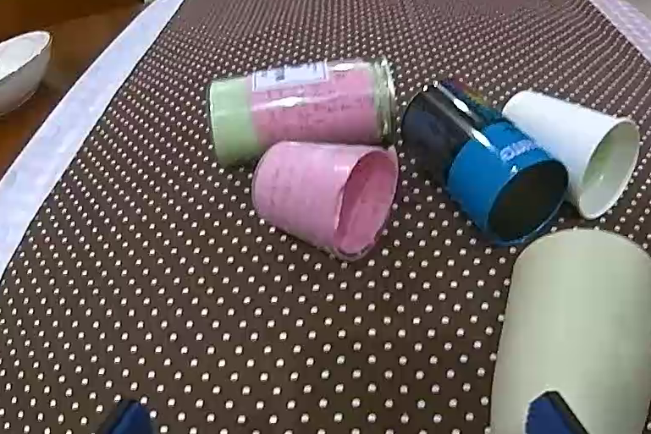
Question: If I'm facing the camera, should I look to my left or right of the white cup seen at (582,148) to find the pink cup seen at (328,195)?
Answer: right

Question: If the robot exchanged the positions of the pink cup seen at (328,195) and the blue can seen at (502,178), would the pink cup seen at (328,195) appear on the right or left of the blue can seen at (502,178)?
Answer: right

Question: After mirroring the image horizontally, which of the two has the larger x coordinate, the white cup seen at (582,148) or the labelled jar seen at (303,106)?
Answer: the labelled jar

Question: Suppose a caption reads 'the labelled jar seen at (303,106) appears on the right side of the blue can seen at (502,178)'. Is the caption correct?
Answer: no

